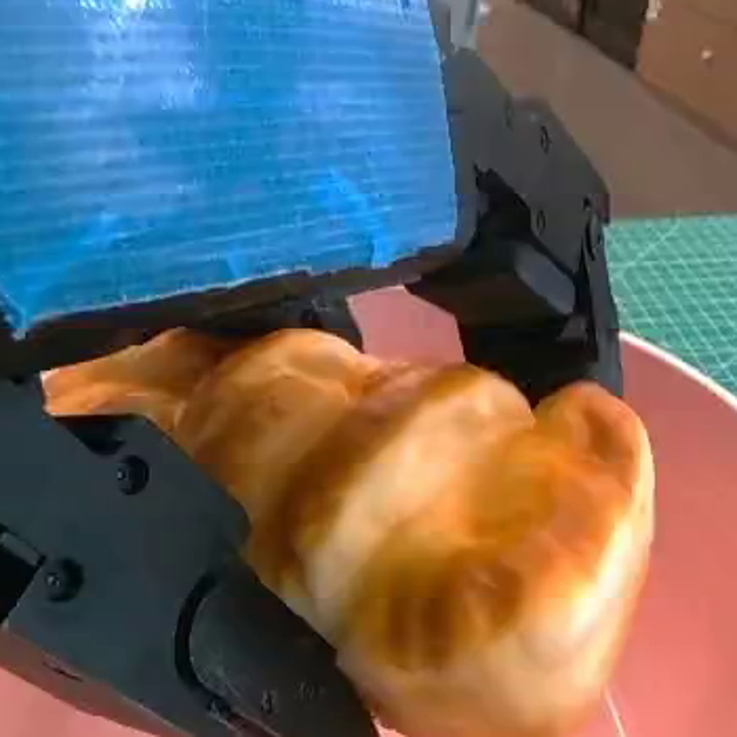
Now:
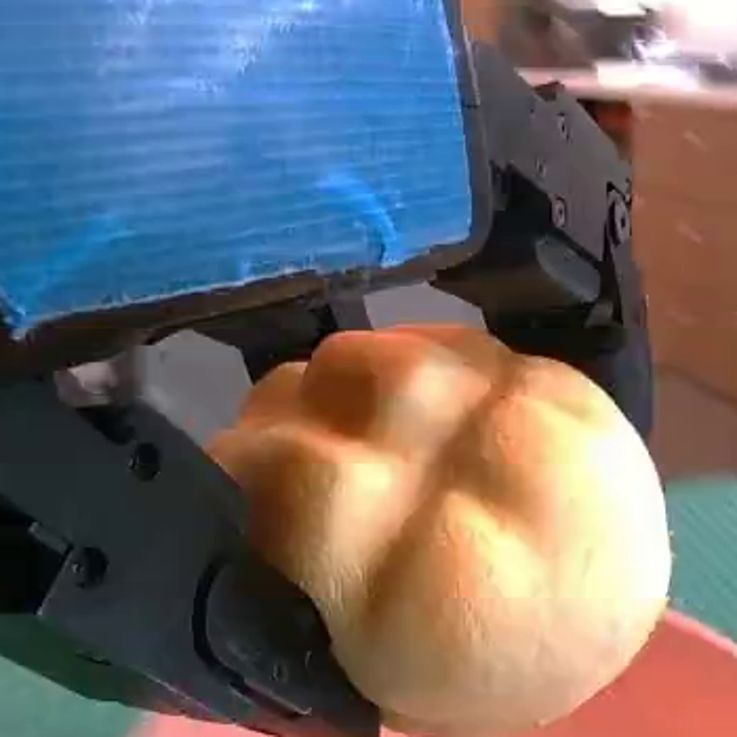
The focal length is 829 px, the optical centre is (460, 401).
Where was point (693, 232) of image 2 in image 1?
out of view
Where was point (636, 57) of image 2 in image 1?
out of view
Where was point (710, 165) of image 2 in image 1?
out of view
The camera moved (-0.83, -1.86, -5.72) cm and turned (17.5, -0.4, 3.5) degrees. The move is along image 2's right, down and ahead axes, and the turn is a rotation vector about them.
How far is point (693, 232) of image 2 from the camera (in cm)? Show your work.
In image 1: out of view, so can't triangulate
Estimated depth: about 237.1 cm
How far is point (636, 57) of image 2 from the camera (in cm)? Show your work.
In image 1: out of view, so can't triangulate
Estimated depth: about 268.1 cm
